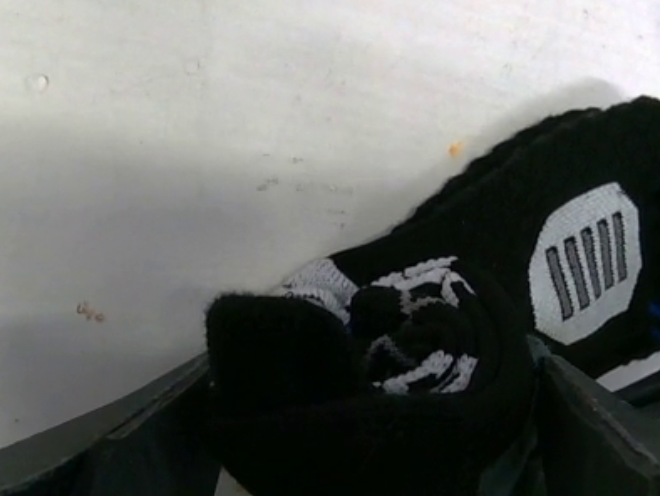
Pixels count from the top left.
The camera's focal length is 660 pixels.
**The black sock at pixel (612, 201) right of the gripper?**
yes

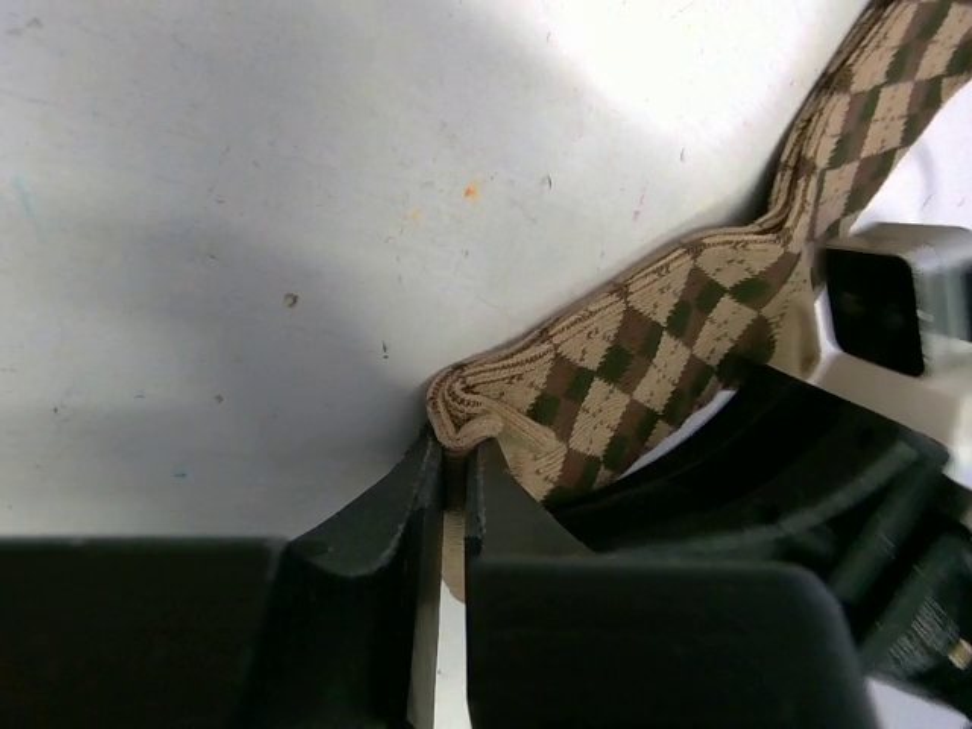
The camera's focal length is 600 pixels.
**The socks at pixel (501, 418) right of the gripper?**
yes

